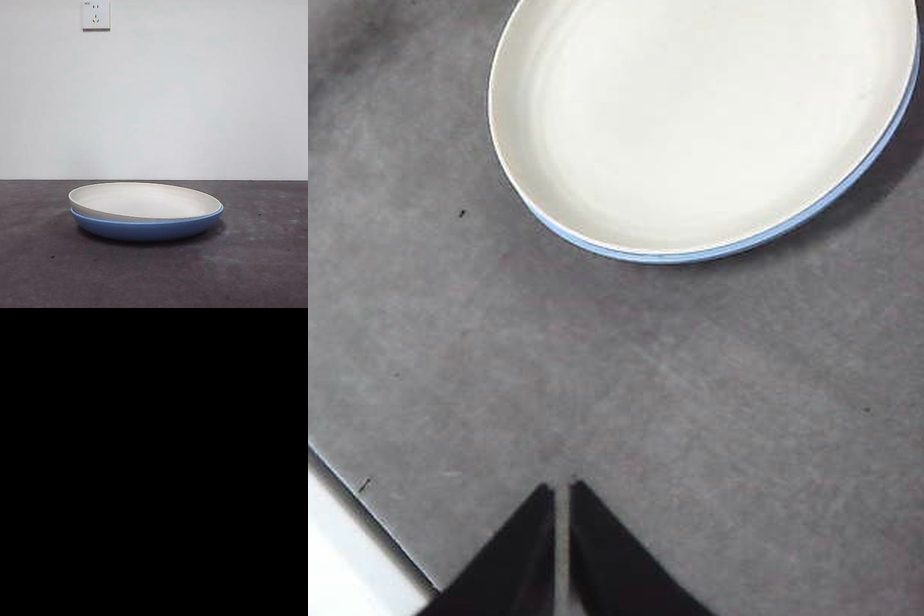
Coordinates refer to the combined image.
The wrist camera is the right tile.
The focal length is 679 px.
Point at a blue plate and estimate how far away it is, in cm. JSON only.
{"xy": [728, 250], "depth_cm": 29.4}
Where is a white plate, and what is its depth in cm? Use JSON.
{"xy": [705, 109], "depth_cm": 34.3}
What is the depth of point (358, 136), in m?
0.443
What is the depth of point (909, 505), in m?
0.258
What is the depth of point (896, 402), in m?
0.271
